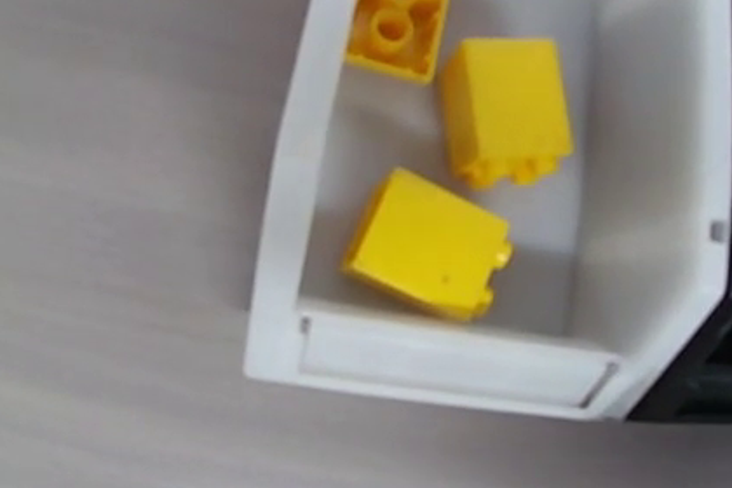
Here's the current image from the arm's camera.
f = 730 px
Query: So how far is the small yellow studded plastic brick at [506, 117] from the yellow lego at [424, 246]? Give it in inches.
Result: It's about 1.9 in.
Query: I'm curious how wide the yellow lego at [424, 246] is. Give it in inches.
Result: About 1.6 in across.
